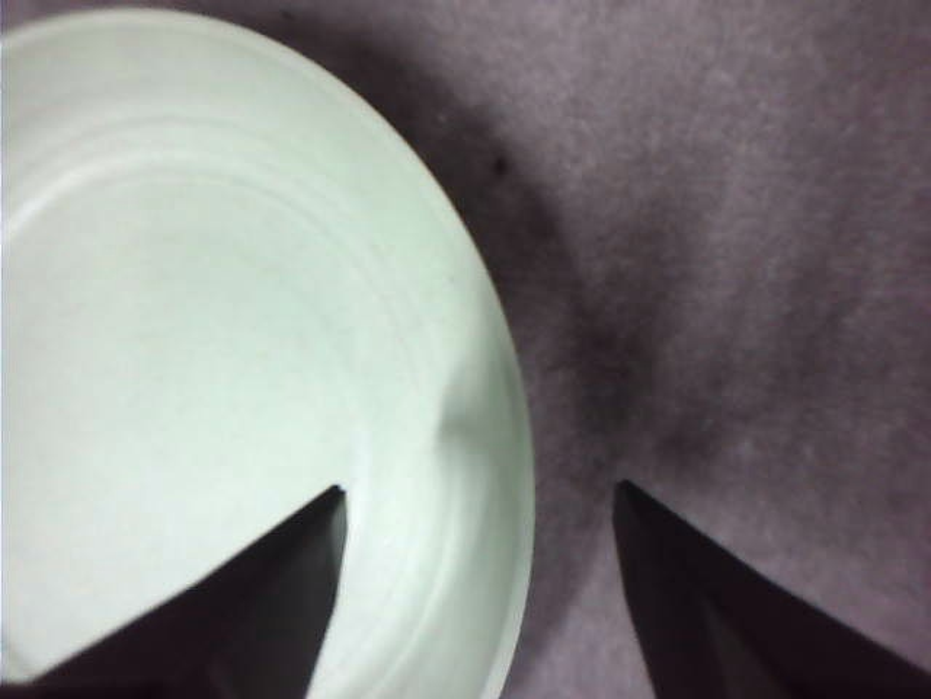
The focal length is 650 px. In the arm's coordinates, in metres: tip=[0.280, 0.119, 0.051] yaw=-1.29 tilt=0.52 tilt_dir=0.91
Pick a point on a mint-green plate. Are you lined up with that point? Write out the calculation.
Mint-green plate: at (253, 319)
Going straight down, the gripper lands at: (491, 499)
Error right in the image ≈ -0.064 m
Error up in the image ≈ 0.037 m
Image right, in the arm's axes = (cos(yaw), sin(yaw)) = (cos(-1.29), sin(-1.29)) = (0.277, -0.961)
Image up, in the arm's axes = (-sin(yaw), cos(yaw)) = (0.961, 0.277)
Move = error right * image right + error up * image up = -0.064 * (0.277, -0.961) + 0.037 * (0.961, 0.277) = (0.018, 0.072) m
New position = tip + move = (0.280, 0.119) + (0.018, 0.072) = (0.298, 0.191) m
Length of the move = sqrt(0.018^2 + 0.072^2) = 0.074 m
Lined up (within 0.02 m)? 0.074 >= 0.02, so no
